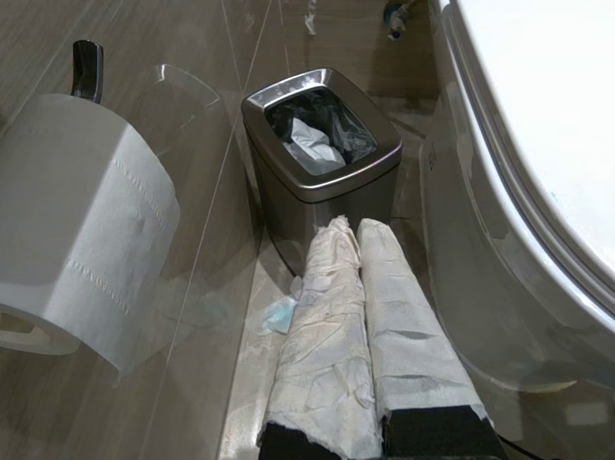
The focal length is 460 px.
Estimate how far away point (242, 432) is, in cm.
64.4
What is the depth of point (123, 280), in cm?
19.7
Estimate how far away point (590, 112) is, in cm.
40.4
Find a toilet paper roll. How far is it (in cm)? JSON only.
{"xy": [48, 248], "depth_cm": 16.3}
